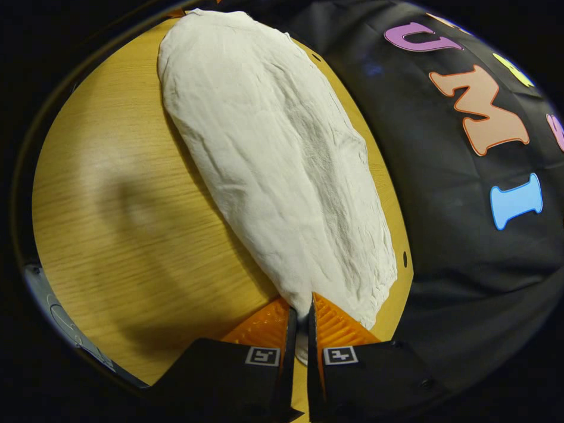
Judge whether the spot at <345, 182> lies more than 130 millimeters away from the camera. Yes
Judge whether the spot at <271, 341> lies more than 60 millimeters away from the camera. Yes
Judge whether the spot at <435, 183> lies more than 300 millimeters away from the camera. Yes
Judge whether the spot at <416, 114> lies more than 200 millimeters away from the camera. Yes
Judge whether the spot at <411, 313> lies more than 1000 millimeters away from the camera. No
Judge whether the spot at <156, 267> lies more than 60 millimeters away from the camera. Yes
